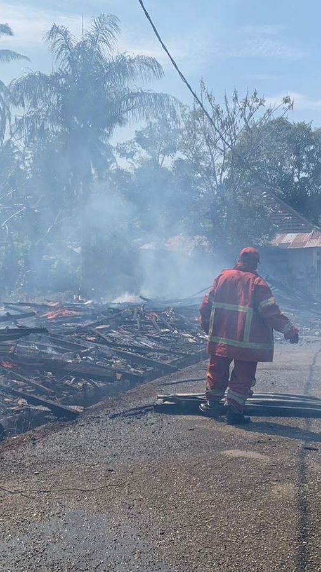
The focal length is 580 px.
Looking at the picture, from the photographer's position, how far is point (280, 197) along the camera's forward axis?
31875 millimetres

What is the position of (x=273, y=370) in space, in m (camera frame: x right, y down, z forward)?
(1.92, 1.43, 9.87)

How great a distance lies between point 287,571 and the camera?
311 cm

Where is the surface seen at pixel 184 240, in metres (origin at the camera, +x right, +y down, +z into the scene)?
(1.16, -2.21, 28.34)

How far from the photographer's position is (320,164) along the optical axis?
3331cm

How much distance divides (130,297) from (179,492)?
65.7 ft

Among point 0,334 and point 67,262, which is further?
point 67,262

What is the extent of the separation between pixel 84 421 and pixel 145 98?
2021 cm

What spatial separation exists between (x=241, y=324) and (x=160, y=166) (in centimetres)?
2463

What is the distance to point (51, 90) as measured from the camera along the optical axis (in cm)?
2380

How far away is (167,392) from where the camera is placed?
26.1 ft

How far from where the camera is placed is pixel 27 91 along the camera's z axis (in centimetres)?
2389

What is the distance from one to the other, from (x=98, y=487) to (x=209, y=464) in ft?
3.14

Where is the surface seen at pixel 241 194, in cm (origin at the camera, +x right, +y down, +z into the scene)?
(364, -413, 2617)

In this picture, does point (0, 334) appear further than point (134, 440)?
Yes

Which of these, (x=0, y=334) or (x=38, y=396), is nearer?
(x=38, y=396)

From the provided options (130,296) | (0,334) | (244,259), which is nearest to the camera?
(244,259)

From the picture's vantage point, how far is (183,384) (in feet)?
27.7

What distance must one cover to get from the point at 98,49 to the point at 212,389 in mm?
20906

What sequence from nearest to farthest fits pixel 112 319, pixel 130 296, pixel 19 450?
pixel 19 450 → pixel 112 319 → pixel 130 296

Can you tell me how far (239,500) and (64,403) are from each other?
396 centimetres

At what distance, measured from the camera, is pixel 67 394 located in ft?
25.5

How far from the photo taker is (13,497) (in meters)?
4.14
